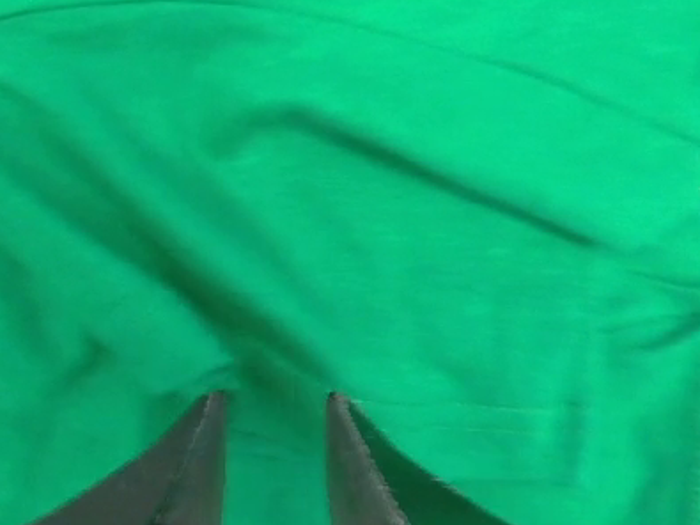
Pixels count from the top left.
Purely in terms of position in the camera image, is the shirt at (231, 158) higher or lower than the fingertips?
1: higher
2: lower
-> 1
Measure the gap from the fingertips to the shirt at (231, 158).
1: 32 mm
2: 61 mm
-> 2
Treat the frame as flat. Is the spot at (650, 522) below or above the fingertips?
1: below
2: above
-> 1
